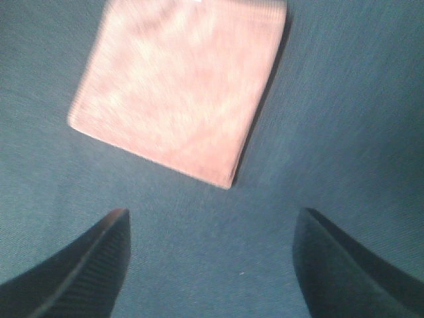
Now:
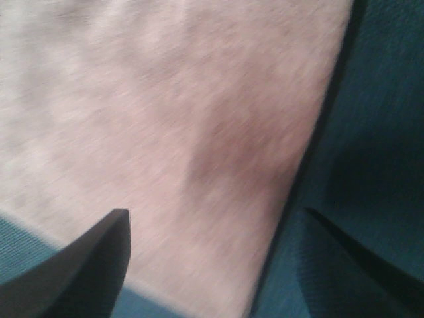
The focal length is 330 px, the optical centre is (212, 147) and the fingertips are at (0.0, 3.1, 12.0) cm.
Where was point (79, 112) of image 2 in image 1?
[147, 73]
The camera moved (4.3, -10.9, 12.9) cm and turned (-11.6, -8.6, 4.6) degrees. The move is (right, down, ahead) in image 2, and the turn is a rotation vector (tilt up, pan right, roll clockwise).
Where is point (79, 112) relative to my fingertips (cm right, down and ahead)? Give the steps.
In image 1: (147, 73)
Lens distortion: small
Corrected for the turn = (147, 73) rotated by (11.6, 8.6, -4.6) degrees = (186, 5)
Parallax in x = 186 - 79 = 107 px
Pixels from centre = 186 - 212 = -26 px
Depth = (focal length * move right - pixels from centre * move ahead) / parallax = (330 * 4.3 - (-26) * 12.9) / 107 = (1419 - (-335.4)) / 107 = 1754.4 / 107 = 16.4 cm
Right of the camera = (x - centre x) * depth / focal length = (79 - 212) * 16.4 / 330 = -6.6 cm
Down from the camera = (y - centre y) * depth / focal length = (112 - 147) * 16.4 / 330 = -1.7 cm
Offset = (right, down, depth) - fingertips = (-6.6, -1.7, 16.4) - (0.0, 3.1, 12.0) = (-6.6, -4.8, 4.4) cm
Between the fingers? no
